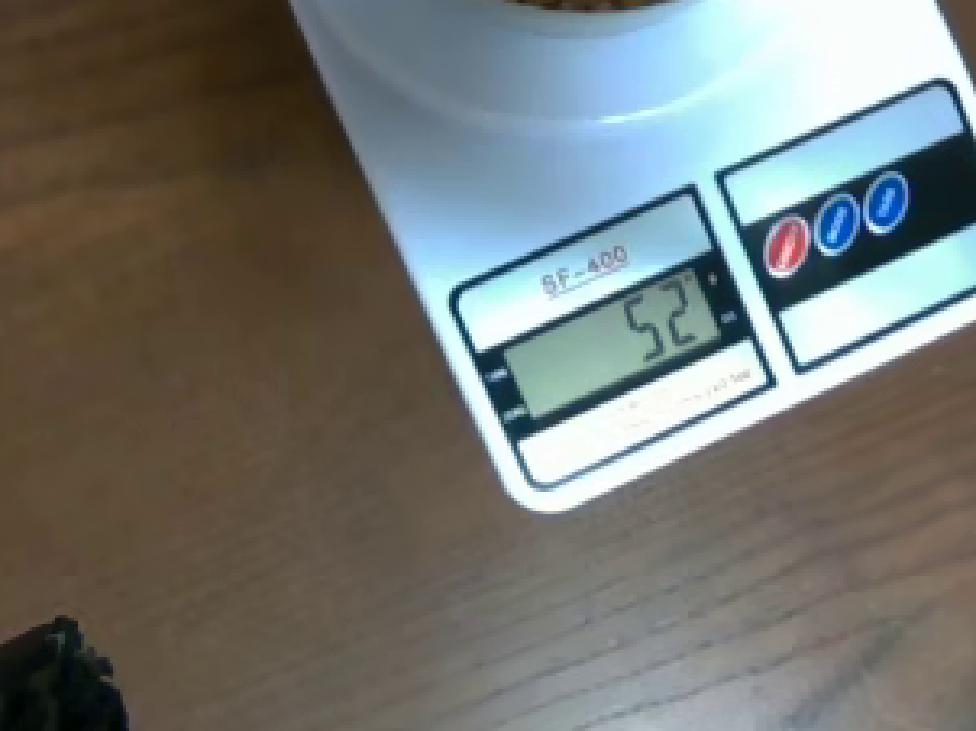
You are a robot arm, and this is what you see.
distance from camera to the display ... 26.3 centimetres.
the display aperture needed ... 1.9 centimetres.
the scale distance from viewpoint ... 26.4 centimetres.
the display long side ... 5.2 centimetres.
